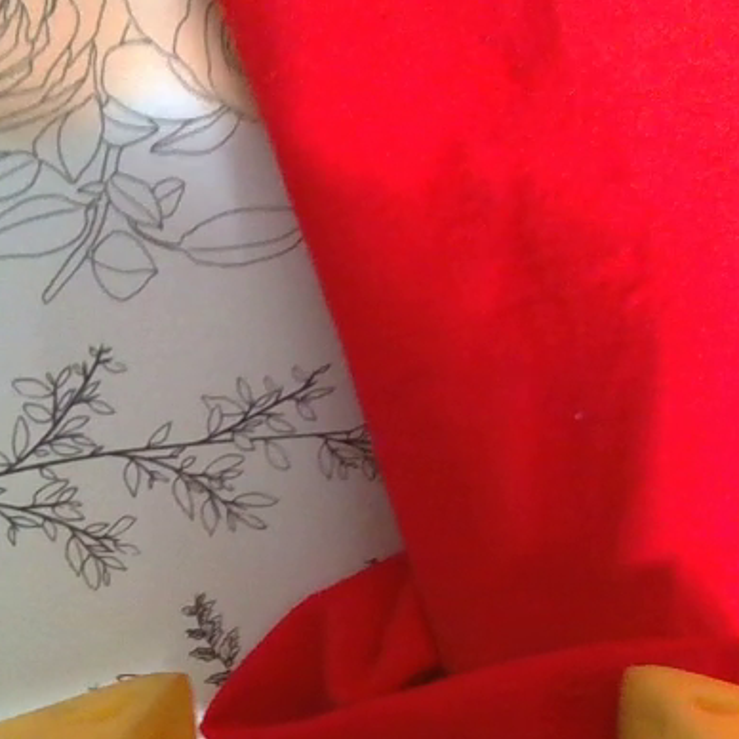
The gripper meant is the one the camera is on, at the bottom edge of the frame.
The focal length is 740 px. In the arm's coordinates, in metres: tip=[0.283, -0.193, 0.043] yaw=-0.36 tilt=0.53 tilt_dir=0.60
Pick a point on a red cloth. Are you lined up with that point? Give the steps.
Red cloth: at (650, 235)
Where the gripper would land: (404, 700)
Offset right in the picture: about 0.050 m
Offset up in the picture: about 0.066 m
Picture right, in the arm's axes = (cos(yaw), sin(yaw)) = (cos(-0.36), sin(-0.36)) = (0.936, -0.352)
Picture up, in the arm's axes = (-sin(yaw), cos(yaw)) = (0.352, 0.936)
Move = offset right * picture right + offset up * picture up = 0.050 * (0.936, -0.352) + 0.066 * (0.352, 0.936) = (0.070, 0.044) m
Target = tip + move = (0.283, -0.193) + (0.070, 0.044) = (0.353, -0.149) m
Length of the move = sqrt(0.070^2 + 0.044^2) = 0.083 m
Lined up (within 0.02 m)? 0.083 >= 0.02, so no
